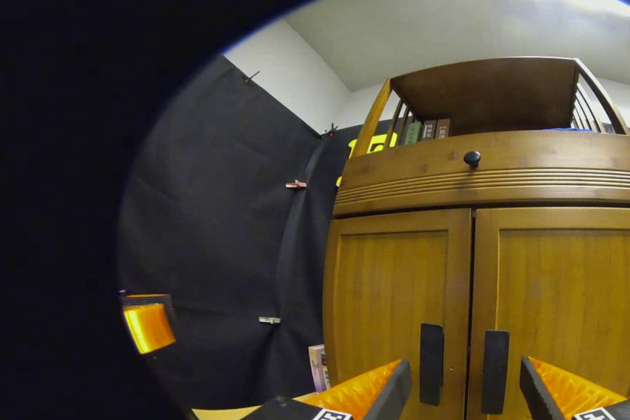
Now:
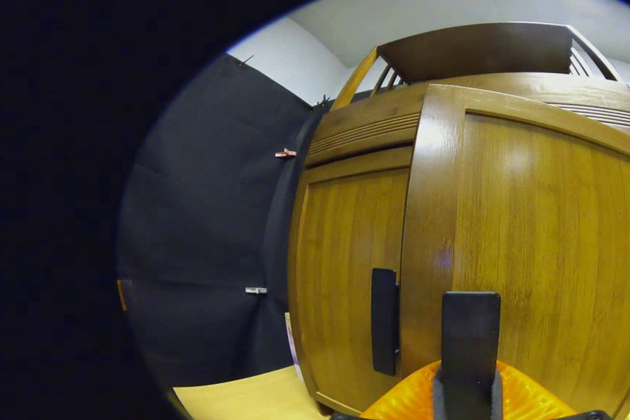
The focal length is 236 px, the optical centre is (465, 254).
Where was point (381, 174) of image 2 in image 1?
[417, 234]
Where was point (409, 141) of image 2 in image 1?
[442, 205]
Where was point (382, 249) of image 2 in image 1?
[423, 304]
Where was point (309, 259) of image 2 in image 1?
[347, 306]
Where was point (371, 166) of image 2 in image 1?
[406, 226]
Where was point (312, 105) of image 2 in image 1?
[320, 133]
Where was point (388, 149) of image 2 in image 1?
[422, 210]
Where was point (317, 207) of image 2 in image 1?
[352, 258]
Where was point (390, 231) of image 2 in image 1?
[430, 288]
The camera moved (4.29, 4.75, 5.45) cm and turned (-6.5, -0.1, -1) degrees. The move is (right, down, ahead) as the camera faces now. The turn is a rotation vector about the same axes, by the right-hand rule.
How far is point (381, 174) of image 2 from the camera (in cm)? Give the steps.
In image 1: (417, 234)
Lens distortion: too large to triangulate
Depth ≈ 28.7 cm
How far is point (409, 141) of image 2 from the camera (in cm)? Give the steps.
In image 1: (442, 205)
Lens distortion: too large to triangulate
Depth ≈ 27.7 cm
